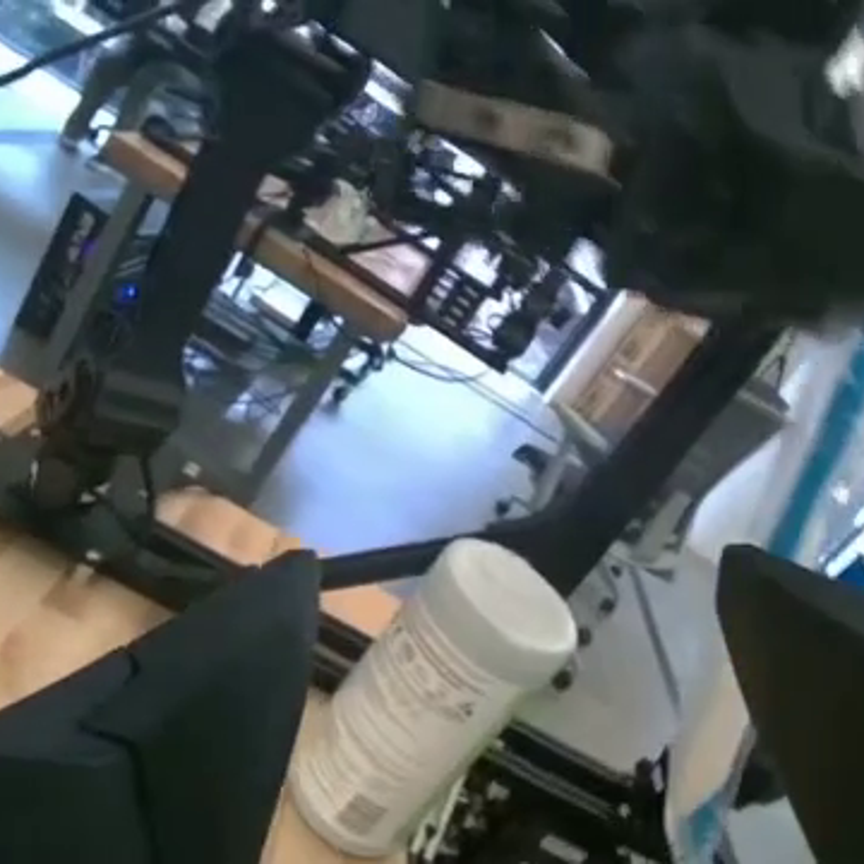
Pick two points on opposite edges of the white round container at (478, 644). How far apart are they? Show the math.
Physical size: about 9.2 cm
Edges: (370, 651), (478, 747)
Size in the image = sqrt((478 - 370)^2 + (747 - 651)^2) = 144 px
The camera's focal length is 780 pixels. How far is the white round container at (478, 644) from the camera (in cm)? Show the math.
Distance = focal length * physical size / size in the image = 780 * 9.2 / 144 = 49.8 cm
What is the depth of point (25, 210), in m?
3.215
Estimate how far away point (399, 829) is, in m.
0.527
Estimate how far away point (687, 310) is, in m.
0.189
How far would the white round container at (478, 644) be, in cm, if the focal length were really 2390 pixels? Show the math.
Distance = focal length * physical size / size in the image = 2390 * 9.2 / 144 = 152.7 cm
